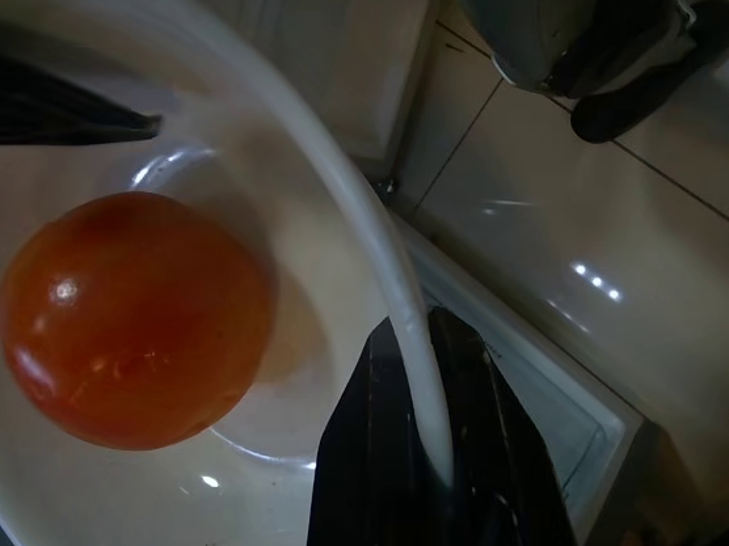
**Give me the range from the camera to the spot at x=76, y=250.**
11.1 cm

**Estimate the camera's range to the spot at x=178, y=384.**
11.5 cm

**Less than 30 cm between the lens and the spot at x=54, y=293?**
yes

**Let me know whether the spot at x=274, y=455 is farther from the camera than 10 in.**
no

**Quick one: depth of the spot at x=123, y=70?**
10.7 cm

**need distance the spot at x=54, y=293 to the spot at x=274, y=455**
6.7 cm

